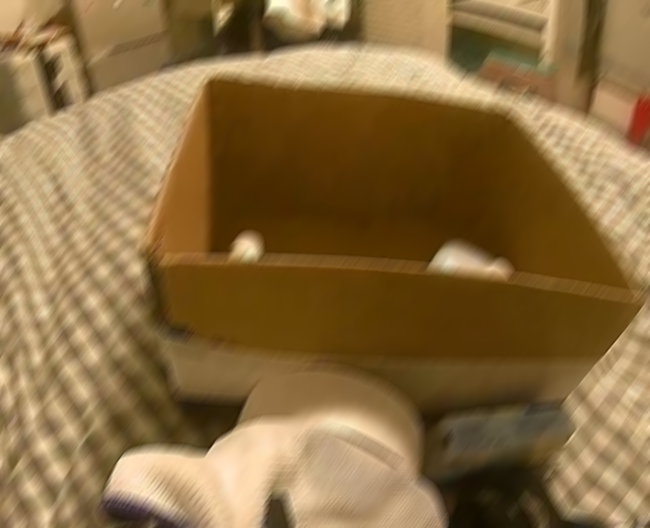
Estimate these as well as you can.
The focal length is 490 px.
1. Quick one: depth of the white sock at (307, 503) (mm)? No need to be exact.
118
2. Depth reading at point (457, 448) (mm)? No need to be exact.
195
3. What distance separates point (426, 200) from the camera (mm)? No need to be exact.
367
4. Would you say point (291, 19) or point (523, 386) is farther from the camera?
point (291, 19)
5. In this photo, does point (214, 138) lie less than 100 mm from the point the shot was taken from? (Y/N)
N
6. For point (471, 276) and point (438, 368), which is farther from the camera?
point (438, 368)
